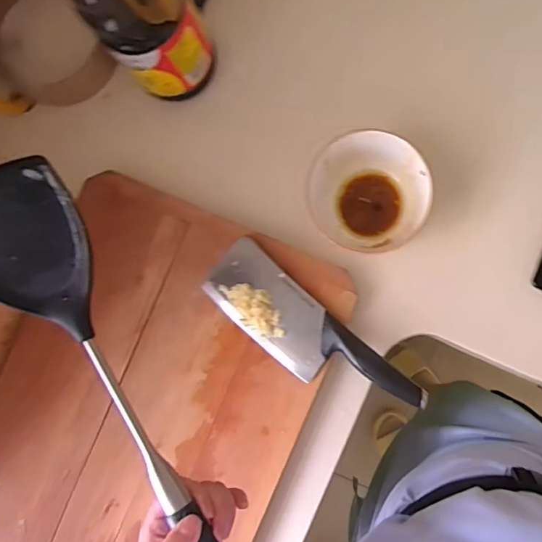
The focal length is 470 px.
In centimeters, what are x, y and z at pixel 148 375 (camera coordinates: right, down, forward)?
(-13.5, 12.4, 56.1)

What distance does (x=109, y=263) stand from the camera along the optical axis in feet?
1.914

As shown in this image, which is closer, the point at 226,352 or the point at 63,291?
the point at 63,291

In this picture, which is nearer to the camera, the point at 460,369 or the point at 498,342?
the point at 498,342

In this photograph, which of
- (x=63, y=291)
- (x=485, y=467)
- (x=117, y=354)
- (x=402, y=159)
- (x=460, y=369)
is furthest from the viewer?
(x=460, y=369)

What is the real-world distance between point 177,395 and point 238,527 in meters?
0.162

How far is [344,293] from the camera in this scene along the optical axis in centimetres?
52.7

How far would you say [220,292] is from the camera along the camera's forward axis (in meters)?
0.556

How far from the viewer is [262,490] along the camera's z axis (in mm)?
510

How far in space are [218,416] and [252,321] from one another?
11.5 centimetres

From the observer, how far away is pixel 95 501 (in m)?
0.552

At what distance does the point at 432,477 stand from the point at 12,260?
417 mm

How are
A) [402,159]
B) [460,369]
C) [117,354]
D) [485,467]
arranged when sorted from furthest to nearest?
1. [460,369]
2. [117,354]
3. [402,159]
4. [485,467]

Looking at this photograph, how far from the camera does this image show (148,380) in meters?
0.559

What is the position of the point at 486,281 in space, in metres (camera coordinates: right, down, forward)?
(0.261, 0.014, 0.538)

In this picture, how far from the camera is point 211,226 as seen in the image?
0.573 meters

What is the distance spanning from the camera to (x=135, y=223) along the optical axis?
1.985 ft

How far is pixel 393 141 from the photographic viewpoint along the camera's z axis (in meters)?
0.495

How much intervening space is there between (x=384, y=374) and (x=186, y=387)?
0.739ft

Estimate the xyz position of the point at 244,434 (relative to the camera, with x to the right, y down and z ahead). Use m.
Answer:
(-0.028, 0.187, 0.526)

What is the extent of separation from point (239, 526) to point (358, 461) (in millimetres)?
917

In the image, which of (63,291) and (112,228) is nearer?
(63,291)

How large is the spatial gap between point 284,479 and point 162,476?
0.213m
